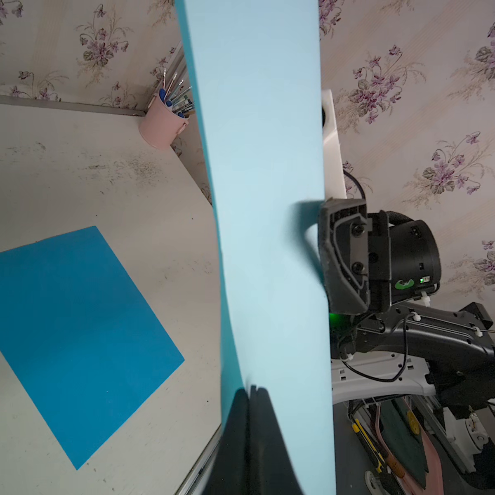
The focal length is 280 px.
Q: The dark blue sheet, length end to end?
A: 0.299 m.
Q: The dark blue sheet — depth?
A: 0.419 m.
